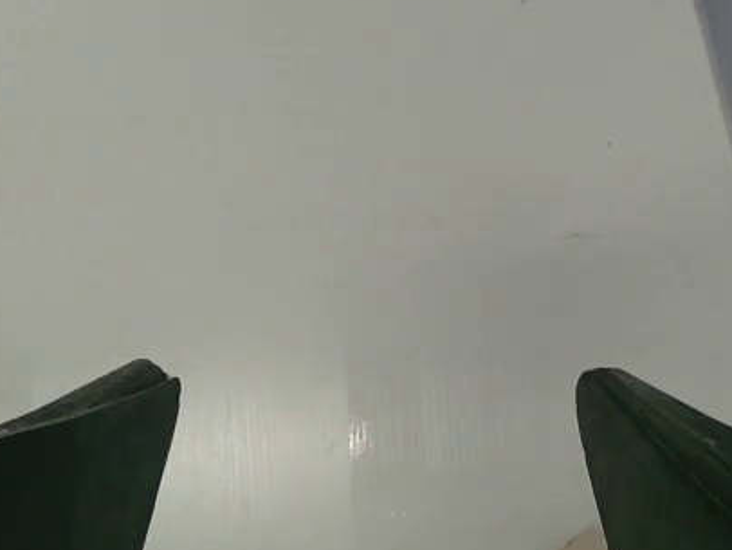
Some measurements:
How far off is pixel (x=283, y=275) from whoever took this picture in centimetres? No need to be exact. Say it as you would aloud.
fifty-two centimetres

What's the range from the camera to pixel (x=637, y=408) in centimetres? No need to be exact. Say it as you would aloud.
eleven centimetres

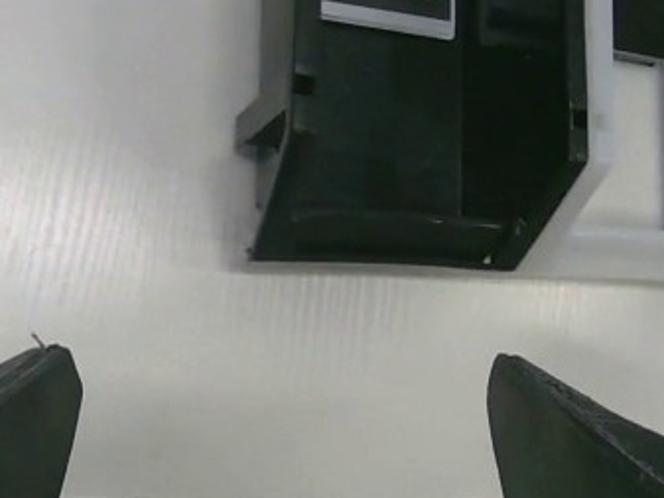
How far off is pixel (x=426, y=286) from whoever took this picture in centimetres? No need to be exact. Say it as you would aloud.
thirty-six centimetres

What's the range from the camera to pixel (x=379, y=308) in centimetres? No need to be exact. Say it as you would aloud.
thirty-five centimetres

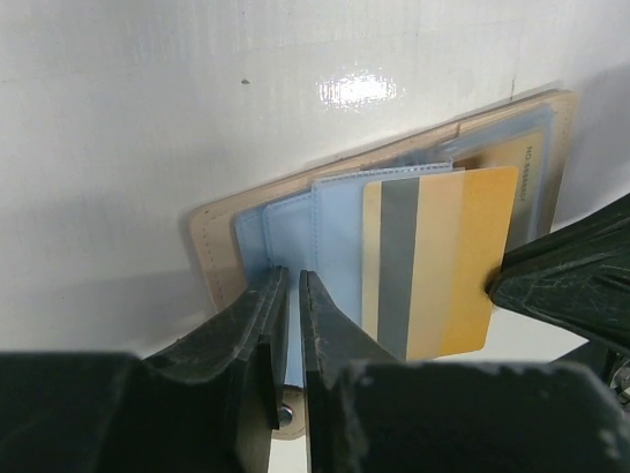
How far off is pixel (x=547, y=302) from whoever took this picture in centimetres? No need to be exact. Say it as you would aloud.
seventeen centimetres

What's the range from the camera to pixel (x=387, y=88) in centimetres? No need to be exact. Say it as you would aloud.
fourteen centimetres

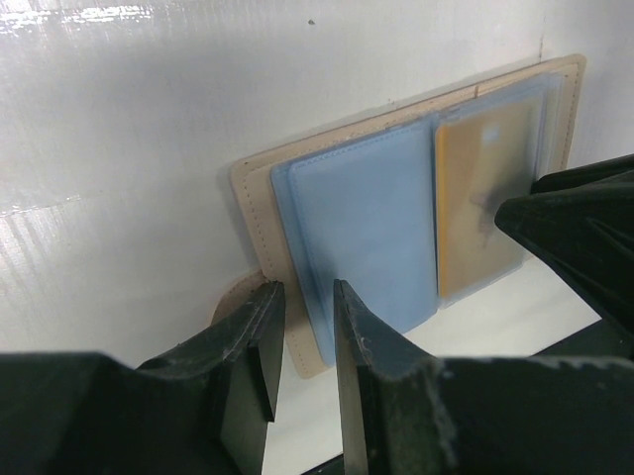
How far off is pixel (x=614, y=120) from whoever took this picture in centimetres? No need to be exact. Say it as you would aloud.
twenty centimetres

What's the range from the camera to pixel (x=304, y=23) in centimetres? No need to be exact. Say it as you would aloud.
twelve centimetres

